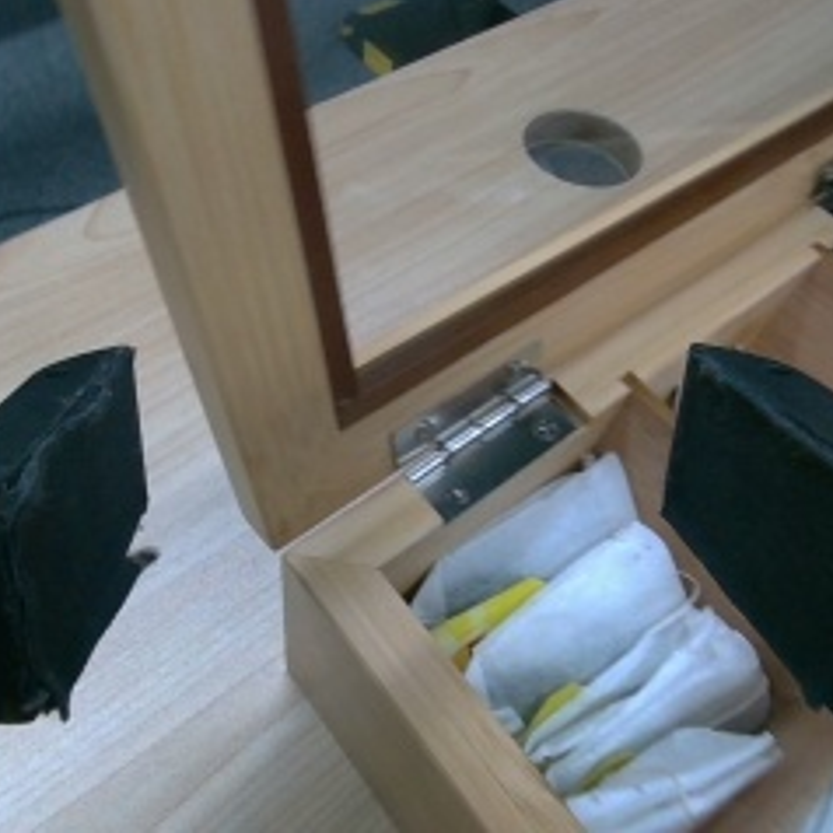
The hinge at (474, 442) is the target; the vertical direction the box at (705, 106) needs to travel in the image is down.
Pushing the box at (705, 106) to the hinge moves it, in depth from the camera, closer
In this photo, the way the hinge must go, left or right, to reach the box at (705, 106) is right.
